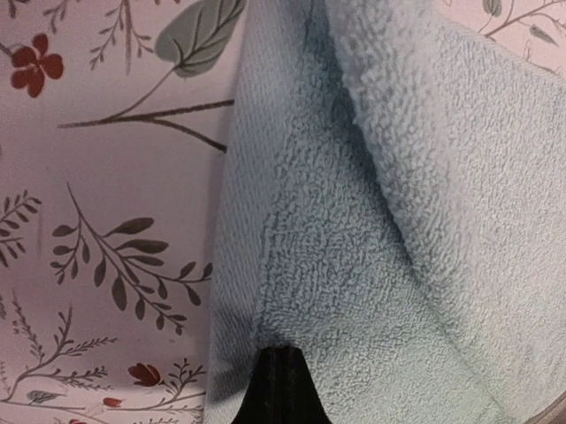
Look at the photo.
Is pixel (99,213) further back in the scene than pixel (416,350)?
nope
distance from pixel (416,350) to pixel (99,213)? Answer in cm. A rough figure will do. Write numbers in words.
twelve centimetres
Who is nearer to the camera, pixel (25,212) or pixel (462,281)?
pixel (25,212)
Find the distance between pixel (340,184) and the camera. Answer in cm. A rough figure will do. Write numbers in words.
eight centimetres
